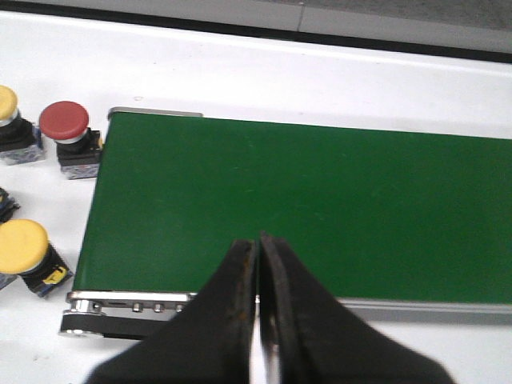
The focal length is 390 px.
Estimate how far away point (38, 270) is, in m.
0.284
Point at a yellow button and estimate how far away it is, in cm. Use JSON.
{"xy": [24, 238], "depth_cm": 26.6}
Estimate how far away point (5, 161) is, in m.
0.363
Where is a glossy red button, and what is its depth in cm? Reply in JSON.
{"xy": [65, 119], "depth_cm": 31.5}
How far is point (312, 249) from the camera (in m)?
0.292
